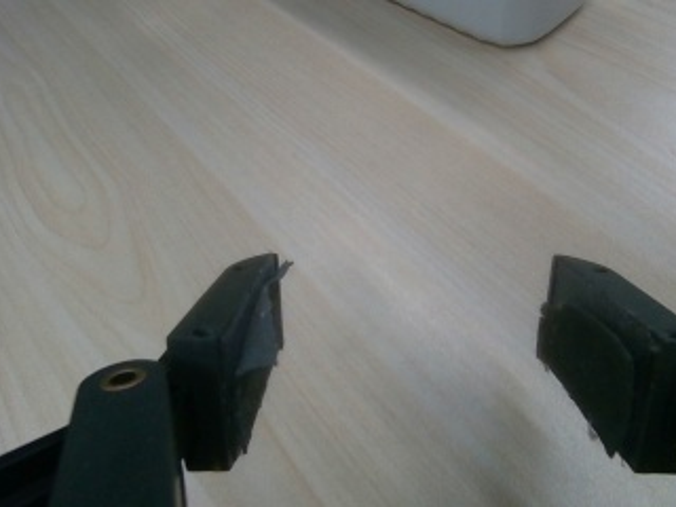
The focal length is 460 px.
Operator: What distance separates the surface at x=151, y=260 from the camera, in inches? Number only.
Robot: 6.5
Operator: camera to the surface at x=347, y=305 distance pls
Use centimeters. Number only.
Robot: 14.6
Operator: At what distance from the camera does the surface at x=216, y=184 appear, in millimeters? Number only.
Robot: 180
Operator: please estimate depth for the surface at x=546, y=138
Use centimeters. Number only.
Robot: 16.9
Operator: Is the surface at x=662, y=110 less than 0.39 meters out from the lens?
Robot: yes
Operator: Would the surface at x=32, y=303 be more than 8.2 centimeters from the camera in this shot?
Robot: yes
